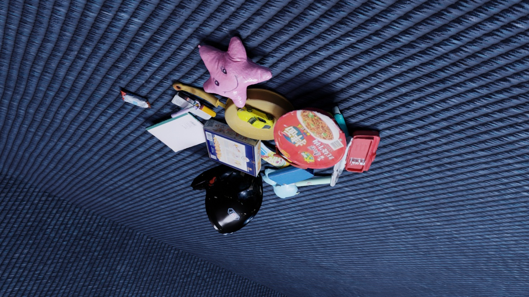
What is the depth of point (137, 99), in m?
1.178
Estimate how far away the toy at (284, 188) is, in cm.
141.7
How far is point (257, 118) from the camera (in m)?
0.992
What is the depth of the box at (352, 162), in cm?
109.2
